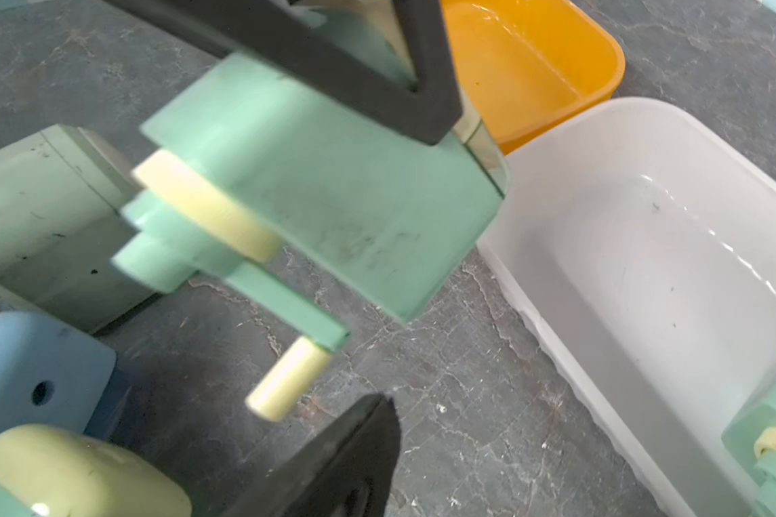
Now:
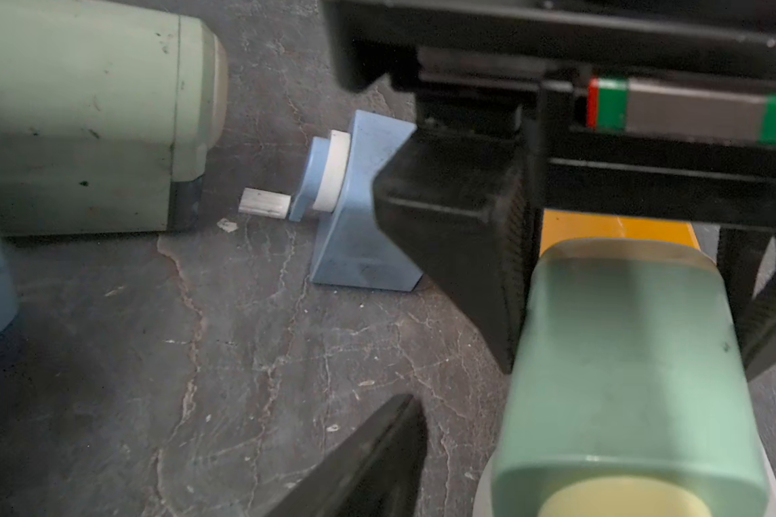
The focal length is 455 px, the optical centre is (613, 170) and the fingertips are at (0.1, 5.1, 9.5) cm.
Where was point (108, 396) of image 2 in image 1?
[224, 368]
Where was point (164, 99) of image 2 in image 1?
[76, 185]
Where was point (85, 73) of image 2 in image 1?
[9, 202]
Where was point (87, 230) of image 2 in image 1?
[136, 301]
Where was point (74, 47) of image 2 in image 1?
out of view
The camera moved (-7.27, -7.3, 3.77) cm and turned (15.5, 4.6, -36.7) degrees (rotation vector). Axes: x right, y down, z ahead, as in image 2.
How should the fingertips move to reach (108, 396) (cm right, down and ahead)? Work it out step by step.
In image 1: (224, 368)
Lens distortion: small
Without the rotation = (224, 368) rotated by (-15.5, -4.6, 36.7) degrees = (28, 194)
Disparity in y = 194 - 396 = -202 px
Pixels from centre = 194 - 170 = 24 px
Depth = (focal length * move down - pixels from centre * move ahead) / disparity = (455 * (-7.3) - 24 * 3.77) / (-202) = (-3321.5 - 90.48) / (-202) = -3411.98 / (-202) = 16.9 cm
Right of the camera: about -18.8 cm
Down from the camera: about 7.9 cm
Offset = (right, down, depth) - fingertips = (-18.8, 7.9, 16.9) - (0.1, 5.1, 9.5) = (-18.9, 2.8, 7.4) cm
Between the fingers? no
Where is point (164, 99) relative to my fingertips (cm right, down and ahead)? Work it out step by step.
In image 1: (76, 185)
Lens distortion: small
Without the rotation = (76, 185) rotated by (-15.5, -4.6, 36.7) degrees = (84, -46)
Disparity in y = -46 - 99 = -145 px
Pixels from centre = -46 - 170 = -216 px
Depth = (focal length * move down - pixels from centre * move ahead) / disparity = (455 * (-7.3) - (-216) * 3.77) / (-145) = (-3321.5 - (-814.32)) / (-145) = -2507.18 / (-145) = 17.3 cm
Right of the camera: about -17.1 cm
Down from the camera: about -2.5 cm
Offset = (right, down, depth) - fingertips = (-17.1, -2.5, 17.3) - (0.1, 5.1, 9.5) = (-17.2, -7.6, 7.8) cm
Between the fingers? no
